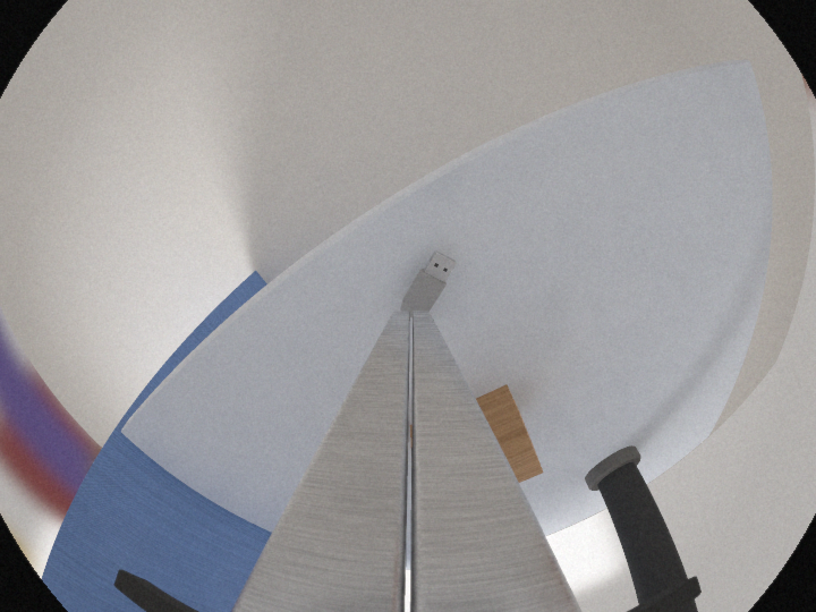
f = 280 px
Question: How far in front of the end effector tip, along its axis, is the USB stick at column 428, row 283?
Answer: Looks like 2.8 cm.

Question: Looking at the wrist feed, should the fingers be moved up or down to point at the spot at column 544, row 409?
Answer: It's down.

Question: Would the gripper have to move left or right to meet the spot at column 170, row 426?
Answer: Left for the spot at column 170, row 426.

Question: If the end effector travels 4.7 cm straight along where it's pointed, does it stop short of the spot at column 170, row 426?
Answer: No

Question: How far does the TCP still need to travel forward to reach the level of the spot at column 549, row 360?
Answer: Approx. 4.1 cm.

Question: From the camera, how far is the spot at column 544, row 409?
Answer: I'd say 21.0 cm.

Question: Gripper pointing at the spot at column 549, row 360 with under 5 cm of offset from its axis?
Answer: No

